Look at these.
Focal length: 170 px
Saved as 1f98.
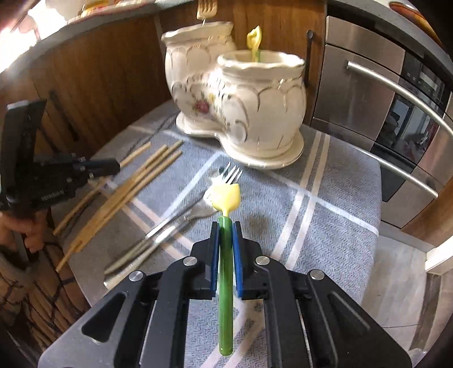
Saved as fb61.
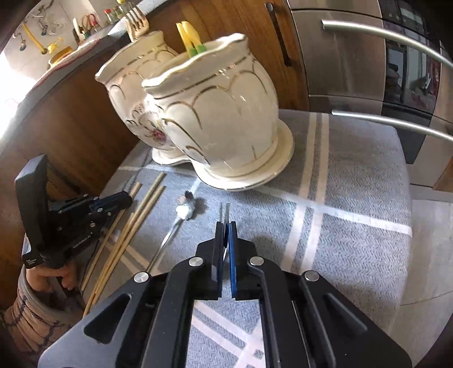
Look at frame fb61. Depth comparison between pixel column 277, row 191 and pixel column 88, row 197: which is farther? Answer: Pixel column 88, row 197
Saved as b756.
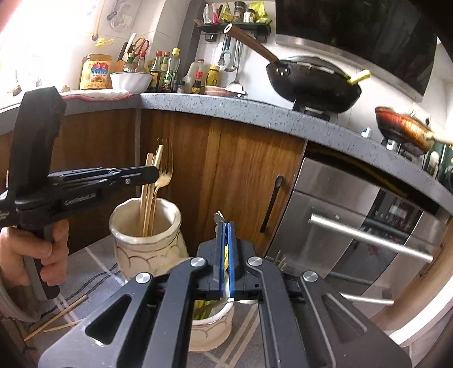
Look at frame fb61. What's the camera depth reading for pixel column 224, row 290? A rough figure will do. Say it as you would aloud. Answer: Twelve centimetres
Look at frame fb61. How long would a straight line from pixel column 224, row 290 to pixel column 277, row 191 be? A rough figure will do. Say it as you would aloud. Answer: Nine centimetres
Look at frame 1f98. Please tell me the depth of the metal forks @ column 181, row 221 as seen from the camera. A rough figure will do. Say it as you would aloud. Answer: Seventeen centimetres
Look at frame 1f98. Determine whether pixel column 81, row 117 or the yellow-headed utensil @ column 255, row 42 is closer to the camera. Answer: The yellow-headed utensil @ column 255, row 42
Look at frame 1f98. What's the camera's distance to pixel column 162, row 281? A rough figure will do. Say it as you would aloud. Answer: Six centimetres
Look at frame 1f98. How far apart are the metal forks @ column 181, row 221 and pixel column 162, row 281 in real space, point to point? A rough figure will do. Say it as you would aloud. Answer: Ten centimetres
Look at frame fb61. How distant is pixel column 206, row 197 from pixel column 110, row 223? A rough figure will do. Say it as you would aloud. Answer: Sixteen centimetres
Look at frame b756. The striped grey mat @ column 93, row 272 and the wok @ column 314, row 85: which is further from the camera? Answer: The wok
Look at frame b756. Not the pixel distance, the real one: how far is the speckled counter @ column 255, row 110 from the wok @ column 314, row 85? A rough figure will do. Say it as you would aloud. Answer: Twenty-six centimetres
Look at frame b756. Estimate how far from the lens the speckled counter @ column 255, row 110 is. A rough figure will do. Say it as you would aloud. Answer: Thirty-one centimetres
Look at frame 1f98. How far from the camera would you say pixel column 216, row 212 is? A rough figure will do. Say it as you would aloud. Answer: Seventeen centimetres
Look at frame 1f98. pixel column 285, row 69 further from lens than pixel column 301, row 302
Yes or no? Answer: Yes
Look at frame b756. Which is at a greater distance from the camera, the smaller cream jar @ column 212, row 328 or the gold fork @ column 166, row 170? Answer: The gold fork
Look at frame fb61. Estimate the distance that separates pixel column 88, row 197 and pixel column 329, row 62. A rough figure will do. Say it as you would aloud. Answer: Fifty centimetres
